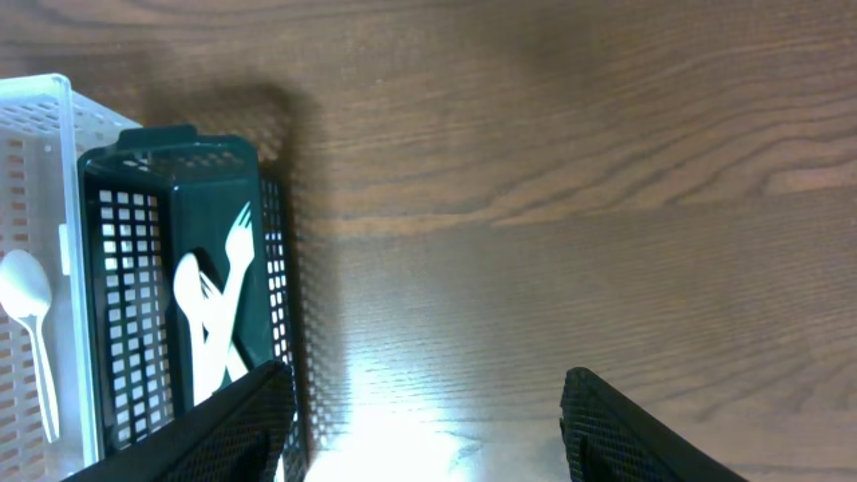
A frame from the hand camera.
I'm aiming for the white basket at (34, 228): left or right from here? left
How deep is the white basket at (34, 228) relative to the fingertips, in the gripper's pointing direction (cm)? 26.6 centimeters
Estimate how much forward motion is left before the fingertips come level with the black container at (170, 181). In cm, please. 27.3 centimeters
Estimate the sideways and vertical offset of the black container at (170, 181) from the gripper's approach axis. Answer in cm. left 21.3 centimeters, then down 3.4 centimeters
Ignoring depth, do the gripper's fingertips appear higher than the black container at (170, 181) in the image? no
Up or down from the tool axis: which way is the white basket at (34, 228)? down
